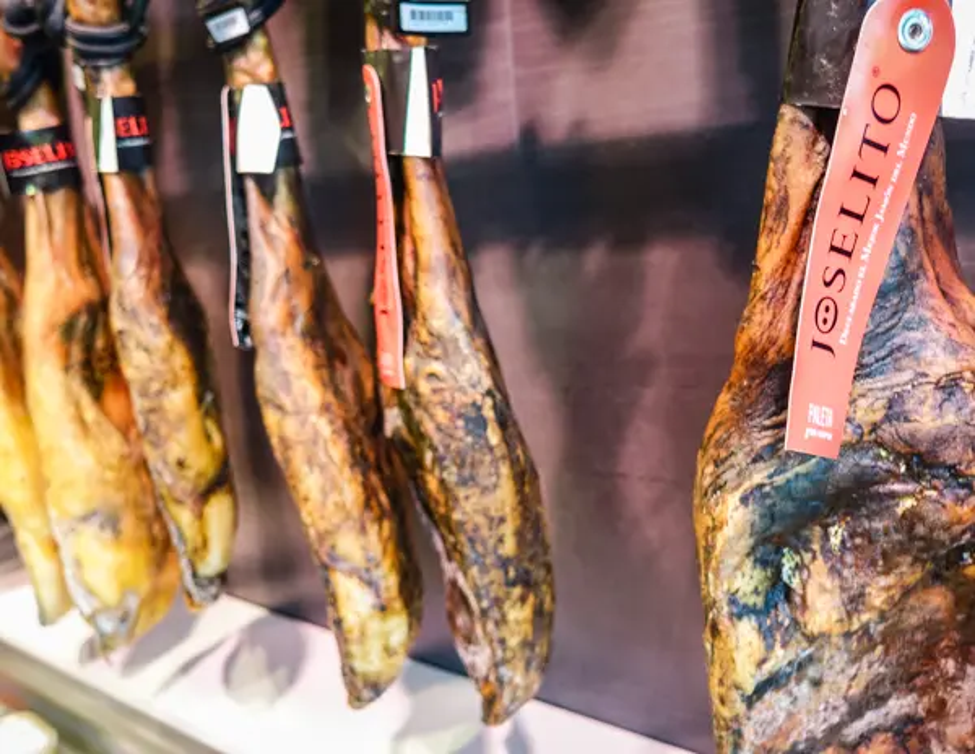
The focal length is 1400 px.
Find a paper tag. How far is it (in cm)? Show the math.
Position in the image: (385, 247)
Edges: (369, 65), (395, 387)
Span in pixels = sqrt((395 - 369)^2 + (387 - 65)^2) = 323 px
Real span: about 27.6 cm
Depth = focal length * real span / span in pixels = 1400 * 27.6 / 323 = 119.6 cm
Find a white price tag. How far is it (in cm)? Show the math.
Position in the image: (257, 132)
Edges: (257, 85), (257, 174)
Span in pixels = 174 - 85 = 89 px
Real span: about 8.2 cm
Depth = focal length * real span / span in pixels = 1400 * 8.2 / 89 = 129.0 cm
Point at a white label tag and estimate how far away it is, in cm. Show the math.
Position in the image: (418, 109)
Edges: (418, 47), (418, 156)
Span in pixels = 156 - 47 = 109 px
Real span: about 9.0 cm
Depth = focal length * real span / span in pixels = 1400 * 9.0 / 109 = 115.6 cm
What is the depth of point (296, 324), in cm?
129.9
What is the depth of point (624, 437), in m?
1.443
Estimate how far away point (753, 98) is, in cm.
124.7
